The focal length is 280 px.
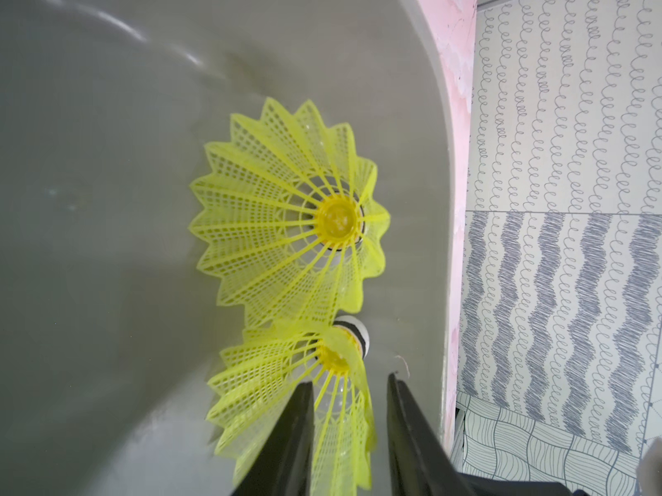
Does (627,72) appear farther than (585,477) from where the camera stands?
No

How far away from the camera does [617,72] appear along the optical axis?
35.7 centimetres

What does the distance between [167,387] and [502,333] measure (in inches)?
22.04

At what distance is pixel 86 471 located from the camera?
79mm

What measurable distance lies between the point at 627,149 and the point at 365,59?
496 mm

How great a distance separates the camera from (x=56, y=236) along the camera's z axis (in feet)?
0.229

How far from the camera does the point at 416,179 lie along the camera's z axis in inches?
5.18

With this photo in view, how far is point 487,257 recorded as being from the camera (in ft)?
1.628

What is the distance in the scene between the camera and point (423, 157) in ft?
0.409

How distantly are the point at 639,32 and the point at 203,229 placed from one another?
584 mm

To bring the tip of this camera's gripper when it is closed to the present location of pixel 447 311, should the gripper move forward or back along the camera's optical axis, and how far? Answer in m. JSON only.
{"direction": "forward", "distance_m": 0.043}

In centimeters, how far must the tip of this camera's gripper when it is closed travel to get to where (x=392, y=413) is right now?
1.5

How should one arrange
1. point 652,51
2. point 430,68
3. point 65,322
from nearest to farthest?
1. point 65,322
2. point 430,68
3. point 652,51

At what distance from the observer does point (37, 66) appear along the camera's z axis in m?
0.064

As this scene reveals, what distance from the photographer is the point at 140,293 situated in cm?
8.4

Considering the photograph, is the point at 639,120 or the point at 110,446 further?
the point at 639,120

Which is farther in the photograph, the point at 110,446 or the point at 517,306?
the point at 517,306

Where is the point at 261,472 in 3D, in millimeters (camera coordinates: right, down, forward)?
(-15, 46, 64)

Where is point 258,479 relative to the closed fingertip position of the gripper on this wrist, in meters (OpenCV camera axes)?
(-0.023, -0.002, -0.034)

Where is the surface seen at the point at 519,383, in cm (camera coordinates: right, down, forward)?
(34.8, 23.4, 49.2)

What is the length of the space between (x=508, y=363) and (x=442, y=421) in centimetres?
45.4

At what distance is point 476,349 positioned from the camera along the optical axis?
0.533 meters

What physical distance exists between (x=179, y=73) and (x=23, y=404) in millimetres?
86

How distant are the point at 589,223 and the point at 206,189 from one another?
53.4 cm

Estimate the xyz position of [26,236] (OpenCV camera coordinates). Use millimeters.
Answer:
(-66, -2, 66)

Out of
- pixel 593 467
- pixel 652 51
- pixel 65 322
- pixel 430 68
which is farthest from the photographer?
pixel 593 467

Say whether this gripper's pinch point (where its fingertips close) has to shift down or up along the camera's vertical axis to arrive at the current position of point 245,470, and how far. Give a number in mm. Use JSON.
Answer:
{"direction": "down", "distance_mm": 36}
